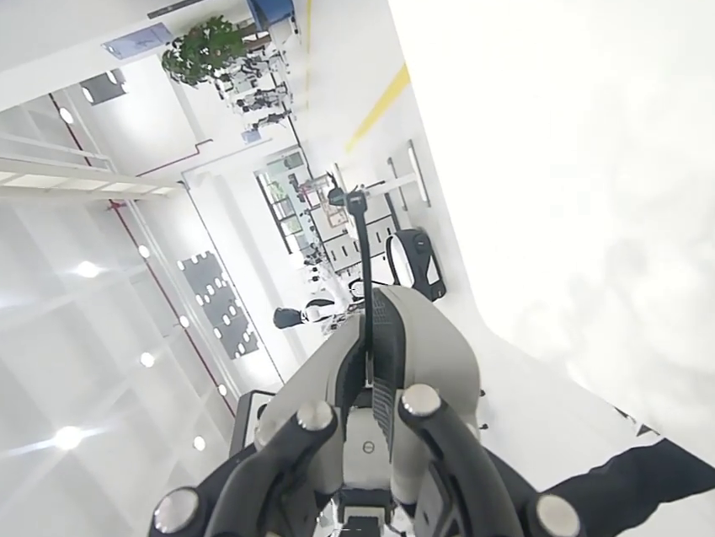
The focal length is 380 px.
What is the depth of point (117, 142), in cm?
612.4
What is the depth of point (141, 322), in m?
5.614
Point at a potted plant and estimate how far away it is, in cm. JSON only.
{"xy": [212, 44], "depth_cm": 452.3}
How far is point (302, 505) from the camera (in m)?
0.084
